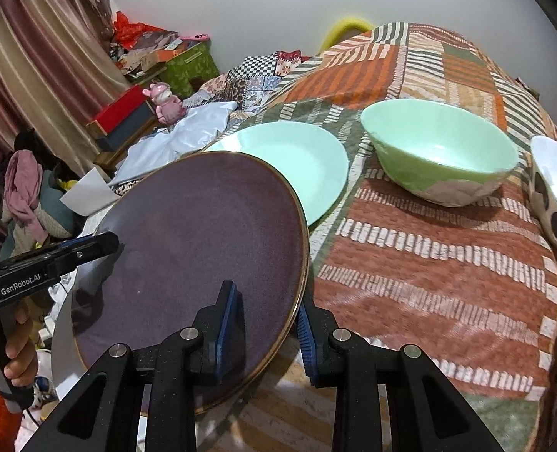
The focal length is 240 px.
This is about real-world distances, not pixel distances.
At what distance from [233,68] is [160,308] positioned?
104.1 centimetres

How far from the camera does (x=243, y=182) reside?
0.158 metres

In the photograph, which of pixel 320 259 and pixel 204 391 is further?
pixel 320 259

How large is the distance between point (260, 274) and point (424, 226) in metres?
0.119

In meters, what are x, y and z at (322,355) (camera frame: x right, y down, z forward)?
(0.015, 0.043, 0.070)

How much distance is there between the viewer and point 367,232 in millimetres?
158

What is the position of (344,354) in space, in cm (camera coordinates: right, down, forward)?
(2.3, 4.3, 6.9)

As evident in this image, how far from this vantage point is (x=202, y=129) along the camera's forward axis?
62.2 centimetres

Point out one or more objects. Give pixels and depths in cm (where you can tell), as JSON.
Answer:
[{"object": "purple plate", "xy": [200, 231], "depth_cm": 15.6}, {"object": "patchwork bedspread", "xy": [423, 265], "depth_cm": 12.8}, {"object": "mint plate", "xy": [300, 158], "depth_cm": 23.9}, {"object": "green bowl", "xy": [438, 150], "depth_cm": 18.6}, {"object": "white spotted bowl", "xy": [554, 204]}]

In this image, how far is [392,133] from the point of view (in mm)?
191

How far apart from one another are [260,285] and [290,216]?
0.040 metres

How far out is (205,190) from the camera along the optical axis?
171 millimetres

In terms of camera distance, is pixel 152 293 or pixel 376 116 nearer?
pixel 152 293

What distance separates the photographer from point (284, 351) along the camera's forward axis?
0.127m

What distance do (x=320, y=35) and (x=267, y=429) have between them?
1658 mm

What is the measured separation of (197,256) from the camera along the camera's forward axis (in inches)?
5.73

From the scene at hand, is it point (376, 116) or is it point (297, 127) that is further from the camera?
point (297, 127)

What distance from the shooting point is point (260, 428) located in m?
0.099
